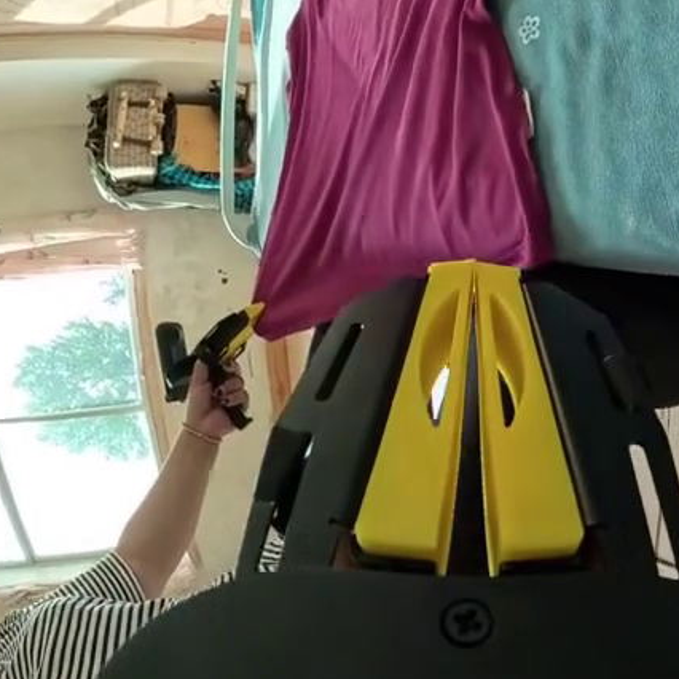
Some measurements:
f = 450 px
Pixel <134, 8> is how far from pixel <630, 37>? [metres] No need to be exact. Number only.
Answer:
1.9
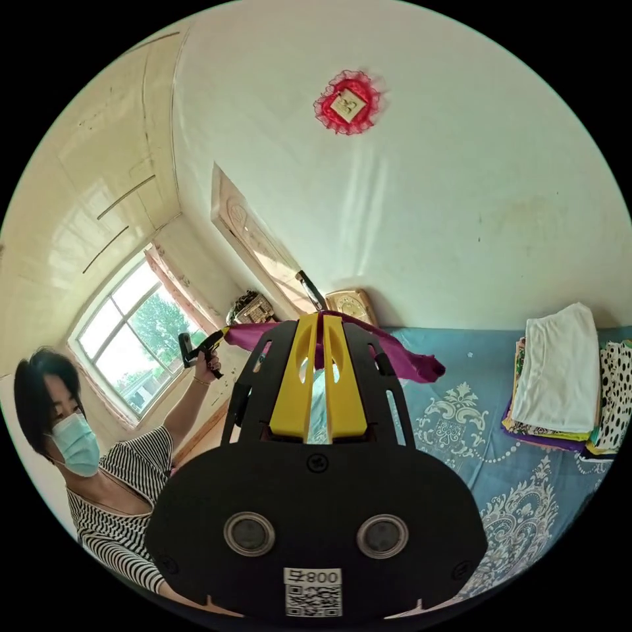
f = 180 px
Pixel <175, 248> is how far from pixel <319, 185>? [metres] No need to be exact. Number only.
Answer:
2.7
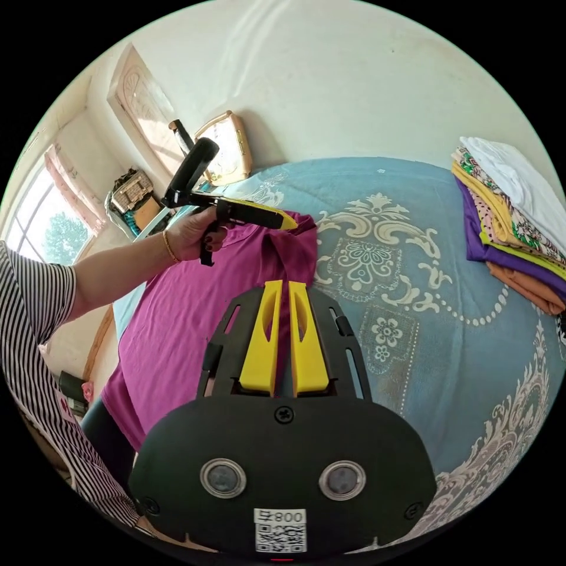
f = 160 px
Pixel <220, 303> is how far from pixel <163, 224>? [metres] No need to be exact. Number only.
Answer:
1.9
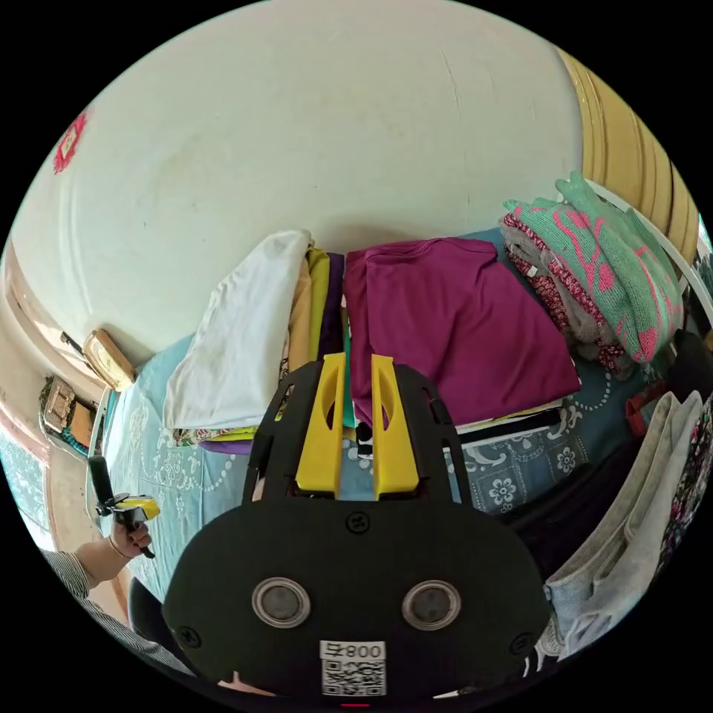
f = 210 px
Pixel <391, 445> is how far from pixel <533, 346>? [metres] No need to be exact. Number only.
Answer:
0.2
